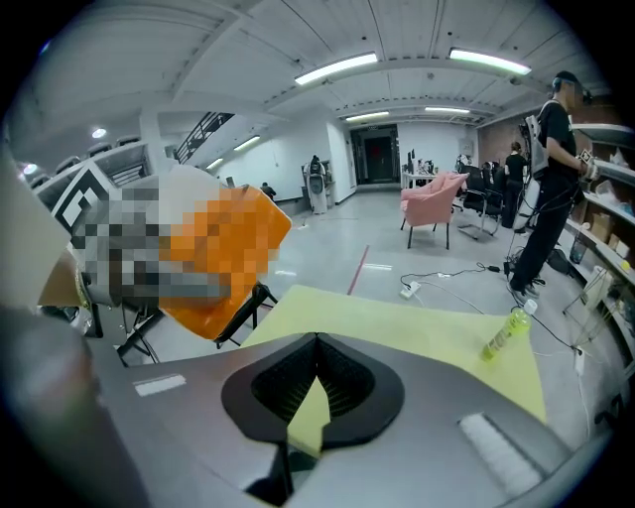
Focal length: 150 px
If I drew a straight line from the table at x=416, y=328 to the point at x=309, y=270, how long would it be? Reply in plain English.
From the table at x=416, y=328 to the point at x=309, y=270 it is 128 cm.
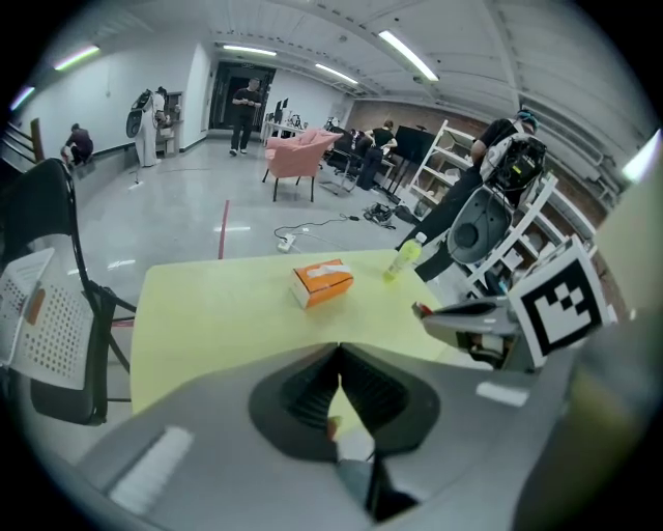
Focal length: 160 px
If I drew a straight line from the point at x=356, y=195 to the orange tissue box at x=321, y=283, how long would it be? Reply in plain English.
From the point at x=356, y=195 to the orange tissue box at x=321, y=283 it is 267 cm.
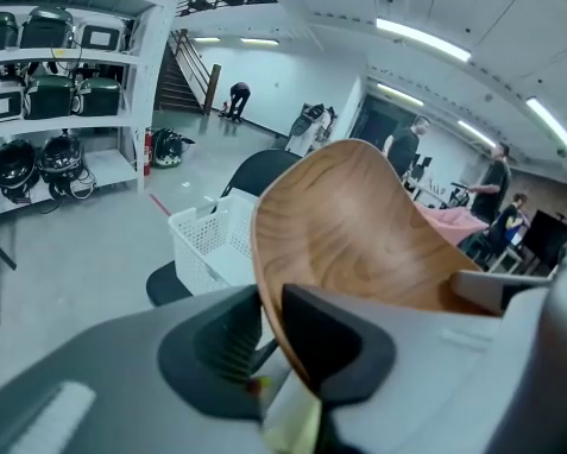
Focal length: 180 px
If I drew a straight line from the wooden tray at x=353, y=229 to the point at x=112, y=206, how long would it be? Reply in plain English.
From the wooden tray at x=353, y=229 to the point at x=112, y=206 it is 154 cm.
